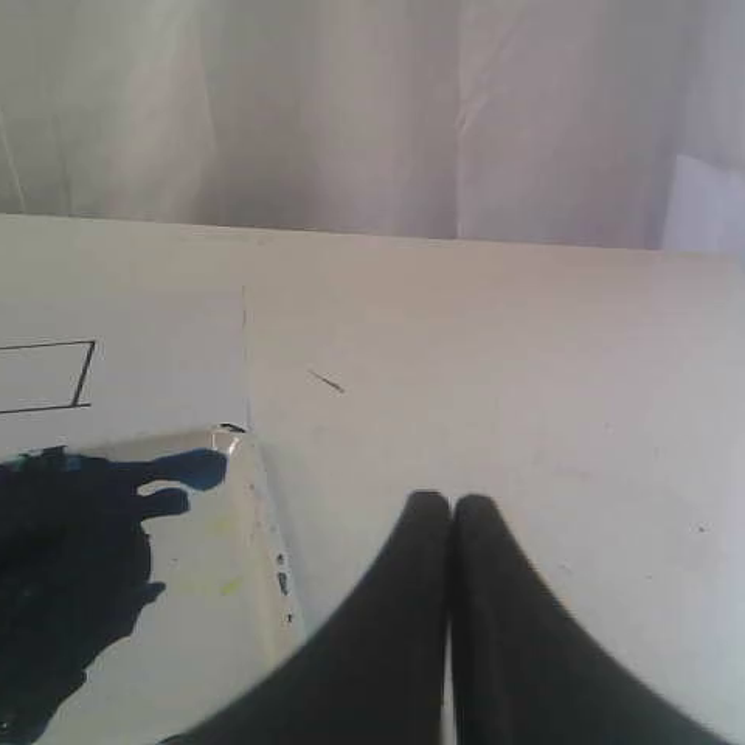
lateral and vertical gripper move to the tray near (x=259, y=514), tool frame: 9.4 cm left and 14.7 cm down.
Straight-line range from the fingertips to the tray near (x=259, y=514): 29.1 cm.
